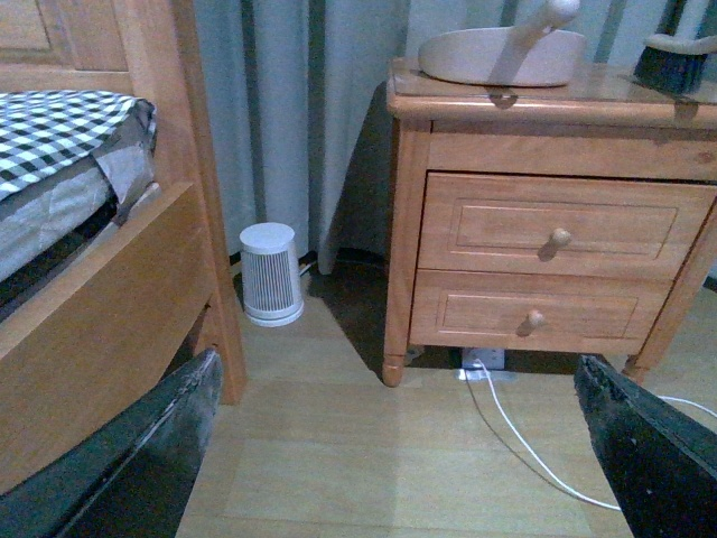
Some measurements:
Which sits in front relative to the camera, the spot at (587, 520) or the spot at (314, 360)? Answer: Between the spot at (587, 520) and the spot at (314, 360), the one that comes first in depth is the spot at (587, 520).
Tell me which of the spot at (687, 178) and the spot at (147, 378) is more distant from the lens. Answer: Of the spot at (687, 178) and the spot at (147, 378), the one with the larger depth is the spot at (687, 178).
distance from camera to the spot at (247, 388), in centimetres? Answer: The spot at (247, 388) has a depth from the camera of 82.7 cm.
